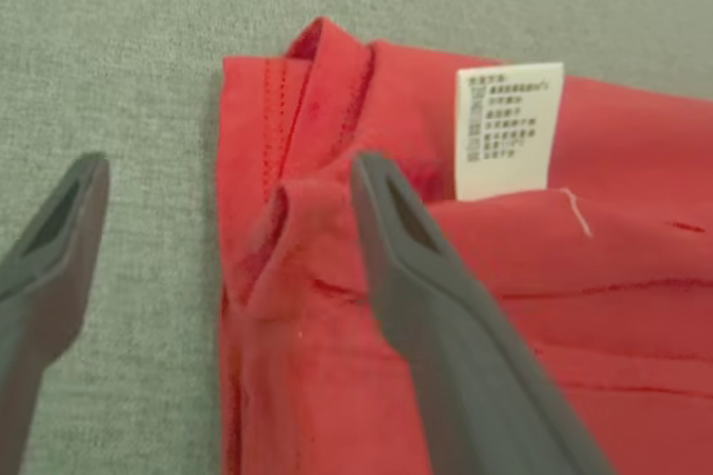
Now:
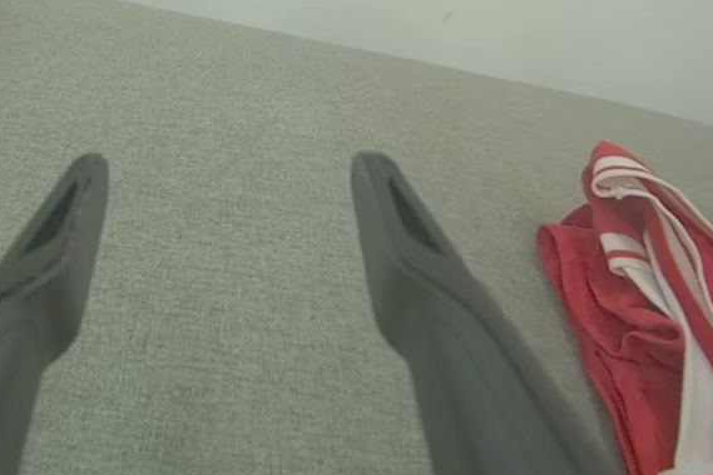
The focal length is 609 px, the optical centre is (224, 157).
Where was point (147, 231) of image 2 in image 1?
[11, 135]
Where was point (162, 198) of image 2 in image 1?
[40, 72]
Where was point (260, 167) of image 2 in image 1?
[205, 10]
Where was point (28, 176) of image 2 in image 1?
out of view
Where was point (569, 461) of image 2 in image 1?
on the gripper
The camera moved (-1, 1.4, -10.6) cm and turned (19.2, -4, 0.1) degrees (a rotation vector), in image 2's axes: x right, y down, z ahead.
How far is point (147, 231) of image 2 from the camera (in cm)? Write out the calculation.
In image 1: (11, 135)
Lens distortion: small
With the camera's turn undone = (11, 135) rotated by (-19.2, 4, -0.1) degrees = (50, 343)
Disparity in y = 343 - 231 = 112 px
Pixels from centre = 343 - 157 = 186 px
Depth = (focal length · move down - pixels from centre · move ahead) / disparity = (609 · 1.4 - 186 · (-10.6)) / 112 = (852.6 - (-1971.6)) / 112 = 2824.2 / 112 = 25.2 cm
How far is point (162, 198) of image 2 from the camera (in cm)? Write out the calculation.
In image 1: (40, 72)
Lens distortion: small
With the camera's turn undone = (40, 72) rotated by (-19.2, 4, -0.1) degrees = (84, 278)
Disparity in y = 278 - 198 = 80 px
Pixels from centre = 278 - 157 = 121 px
Depth = (focal length · move down - pixels from centre · move ahead) / disparity = (609 · 1.4 - 121 · (-10.6)) / 80 = (852.6 - (-1282.6)) / 80 = 2135.2 / 80 = 26.7 cm
